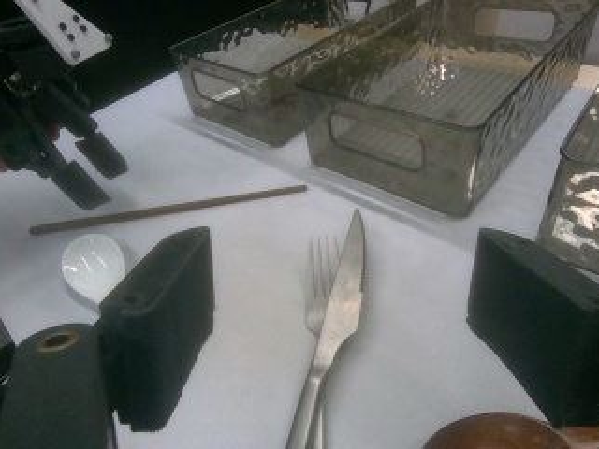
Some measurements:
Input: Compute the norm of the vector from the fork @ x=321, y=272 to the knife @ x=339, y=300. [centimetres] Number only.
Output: 4.2
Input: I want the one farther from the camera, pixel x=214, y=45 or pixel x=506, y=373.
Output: pixel x=214, y=45
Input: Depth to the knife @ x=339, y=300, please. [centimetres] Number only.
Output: 24.1
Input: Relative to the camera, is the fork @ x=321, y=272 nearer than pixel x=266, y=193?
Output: Yes.
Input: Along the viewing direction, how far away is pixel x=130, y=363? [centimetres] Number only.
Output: 6.7
